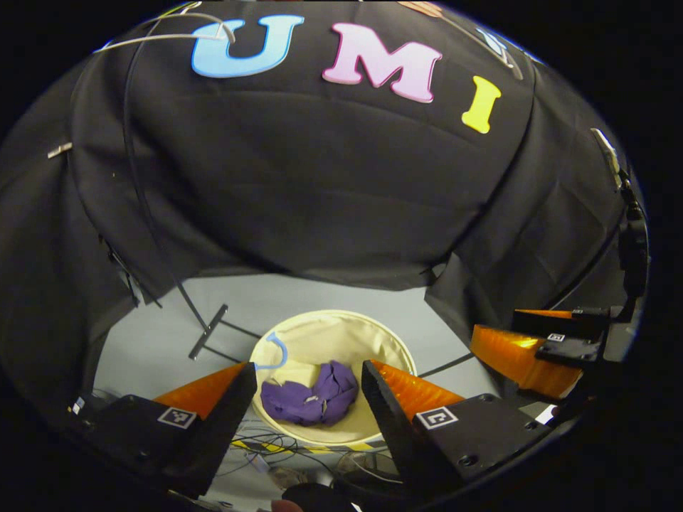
Q1. Could you work out the distance between point x=224, y=415 and the round cream laundry hamper at x=351, y=328?
A1. Estimated: 53.6 cm.

Q2. depth check: the round cream laundry hamper at x=351, y=328 beyond point x=225, y=208?
A2. no

Q3. Depth to point x=311, y=253, please.
A3. Depth: 95.2 cm.

Q4. Which of point x=212, y=421 and point x=479, y=176 is at the front, depth-wise?
A4. point x=212, y=421

